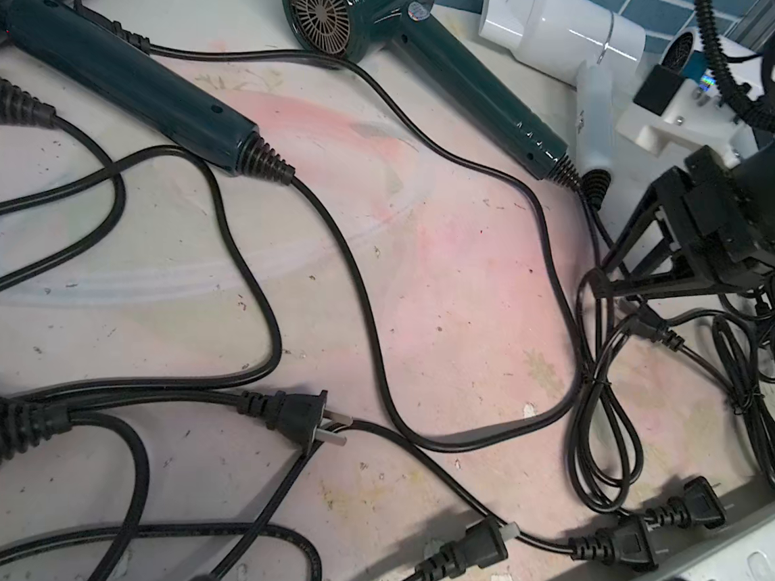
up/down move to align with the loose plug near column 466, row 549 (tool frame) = down by 0.091 meters
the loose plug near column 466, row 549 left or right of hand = right
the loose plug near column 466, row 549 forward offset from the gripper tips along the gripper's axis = 0.078 meters
